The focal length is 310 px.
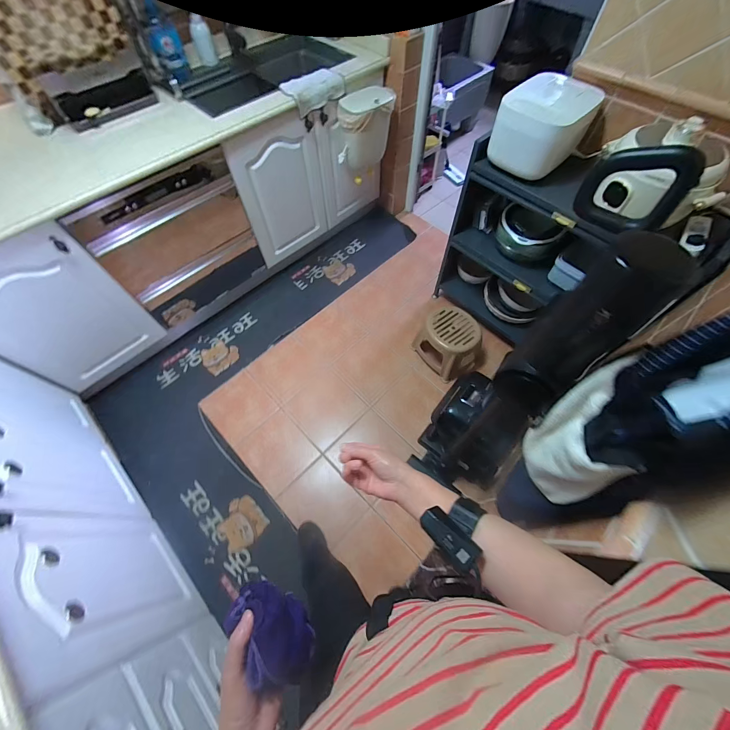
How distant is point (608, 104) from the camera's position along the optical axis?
947mm

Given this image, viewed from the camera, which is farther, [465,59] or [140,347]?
[465,59]

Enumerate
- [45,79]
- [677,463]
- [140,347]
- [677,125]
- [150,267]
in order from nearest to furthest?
[677,463]
[677,125]
[45,79]
[140,347]
[150,267]

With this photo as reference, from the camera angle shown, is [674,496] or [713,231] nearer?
[674,496]

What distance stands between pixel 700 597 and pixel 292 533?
1.219 metres

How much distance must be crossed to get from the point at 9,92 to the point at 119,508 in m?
1.366

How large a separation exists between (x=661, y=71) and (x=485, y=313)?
0.881m

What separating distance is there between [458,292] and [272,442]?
1.133 meters

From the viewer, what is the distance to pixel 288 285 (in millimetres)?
1720

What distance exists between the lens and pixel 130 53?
41.35 inches

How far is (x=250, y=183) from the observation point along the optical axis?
1.284m

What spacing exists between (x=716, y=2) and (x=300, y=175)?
130.7cm

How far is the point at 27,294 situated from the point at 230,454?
850 millimetres

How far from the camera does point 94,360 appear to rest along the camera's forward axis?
129.8cm

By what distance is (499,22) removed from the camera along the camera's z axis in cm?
186.6

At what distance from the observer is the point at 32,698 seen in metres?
0.479

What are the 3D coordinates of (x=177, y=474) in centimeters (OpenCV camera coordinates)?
(-76.9, 45.0, 128.5)

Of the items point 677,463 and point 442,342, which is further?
point 442,342

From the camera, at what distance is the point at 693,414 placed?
10.88 inches

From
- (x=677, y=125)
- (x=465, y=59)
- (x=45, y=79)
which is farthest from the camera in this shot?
(x=465, y=59)

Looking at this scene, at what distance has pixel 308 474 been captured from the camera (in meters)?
1.306

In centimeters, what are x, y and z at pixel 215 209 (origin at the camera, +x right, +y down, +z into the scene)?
(-89.5, -93.3, 187.4)

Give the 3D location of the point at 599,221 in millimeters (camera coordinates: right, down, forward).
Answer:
(414, -253, 553)
